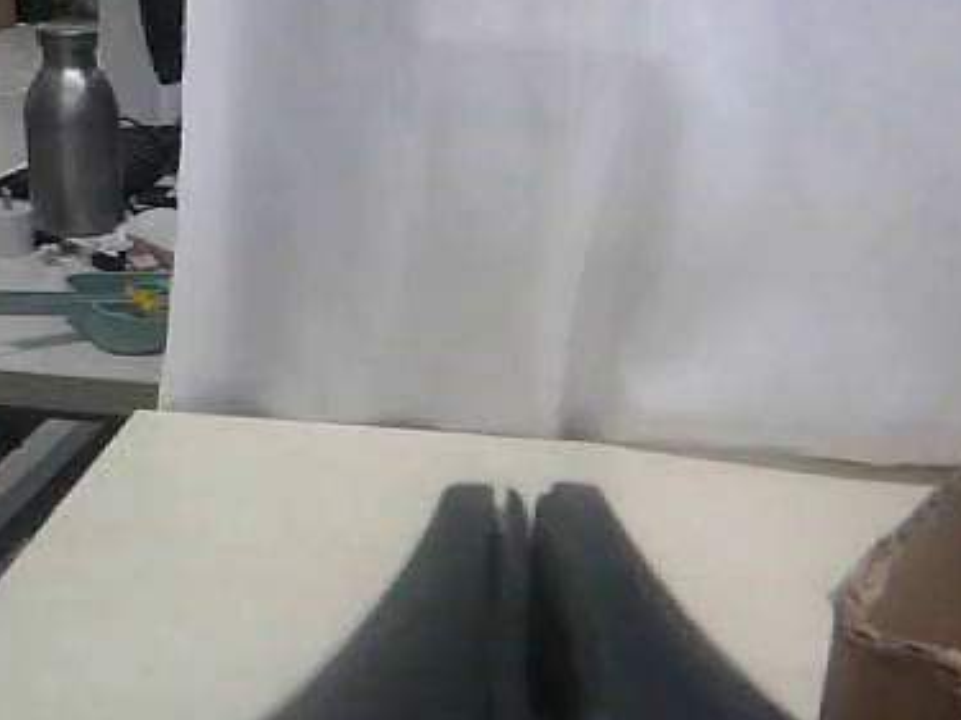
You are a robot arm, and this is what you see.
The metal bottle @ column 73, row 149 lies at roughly 107.8 cm from the camera.
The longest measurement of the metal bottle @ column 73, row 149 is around 17.6 cm.
